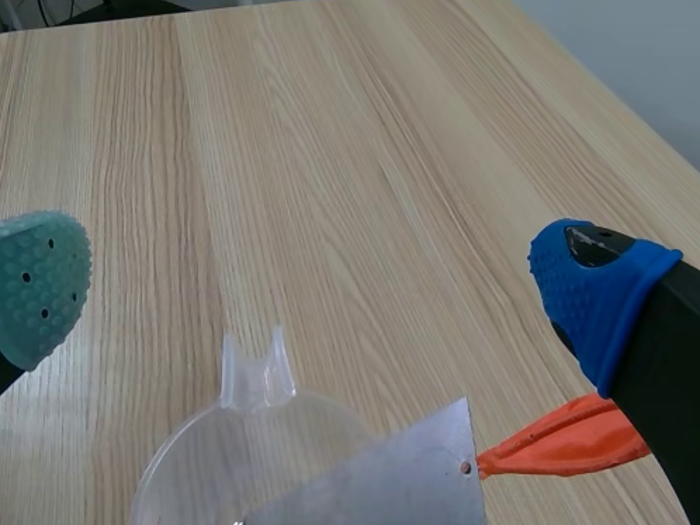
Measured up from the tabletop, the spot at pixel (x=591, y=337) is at 0.215 m.
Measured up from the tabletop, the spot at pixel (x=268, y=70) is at 0.000 m.
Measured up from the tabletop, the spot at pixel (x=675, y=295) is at 0.234 m.
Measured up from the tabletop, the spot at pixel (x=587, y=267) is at 0.224 m.
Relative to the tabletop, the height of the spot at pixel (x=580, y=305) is 0.217 m.
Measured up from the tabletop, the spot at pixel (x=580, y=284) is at 0.221 m.
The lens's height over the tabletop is 0.296 m.
